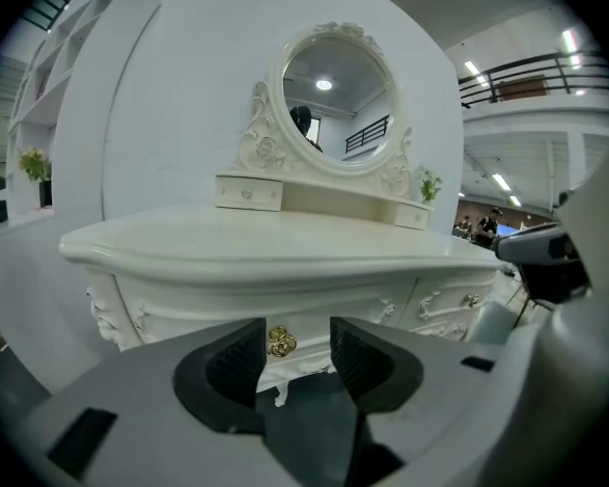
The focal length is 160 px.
For this image, is the drawer at x=307, y=308 less than 0.26 m away from the camera? (yes/no)
yes
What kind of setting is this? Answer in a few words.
Indoors, in a large white-walled room
What depth does the camera see the spot at x=341, y=364 at? A rough figure will do.
around 0.08 m
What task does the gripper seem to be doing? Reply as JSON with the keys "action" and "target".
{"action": "reaching to pull open", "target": "dresser drawer"}
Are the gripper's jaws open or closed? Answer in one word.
Open
